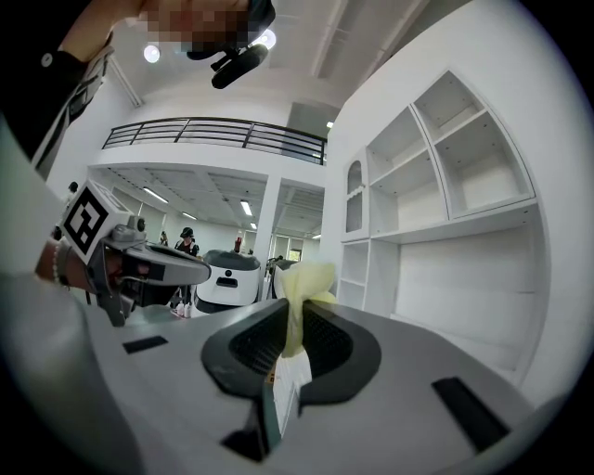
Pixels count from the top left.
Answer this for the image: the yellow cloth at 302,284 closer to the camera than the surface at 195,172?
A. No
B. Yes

B

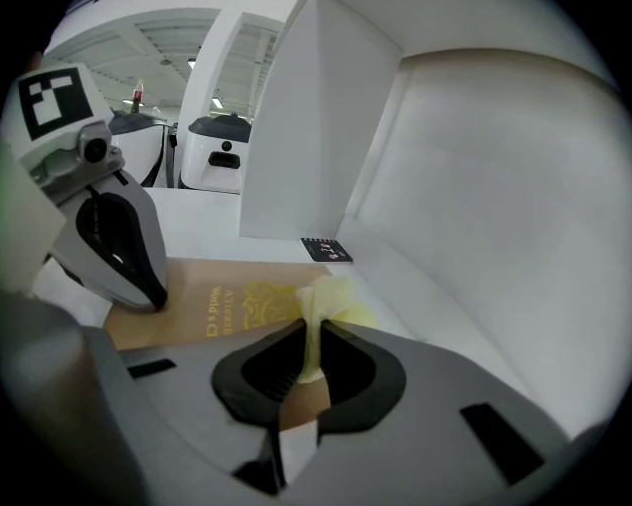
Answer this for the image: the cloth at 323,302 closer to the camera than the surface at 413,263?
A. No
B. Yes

B

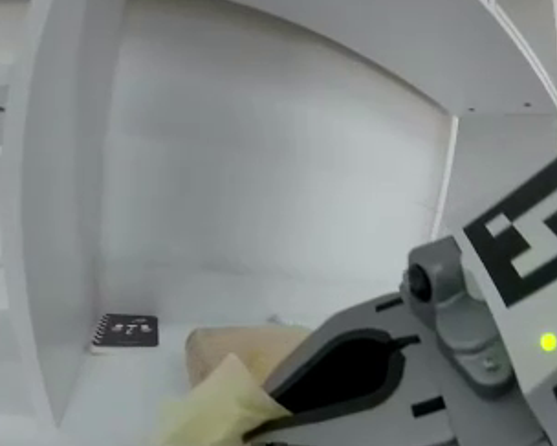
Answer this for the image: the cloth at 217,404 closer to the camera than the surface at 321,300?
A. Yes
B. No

A

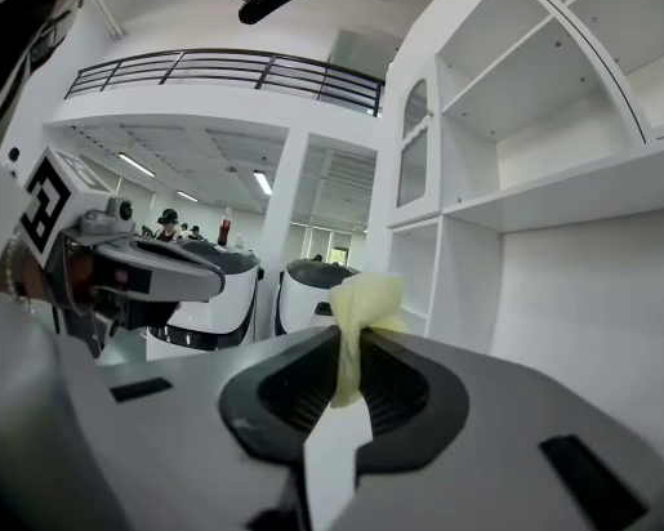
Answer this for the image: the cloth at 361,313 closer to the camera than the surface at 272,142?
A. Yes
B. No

A

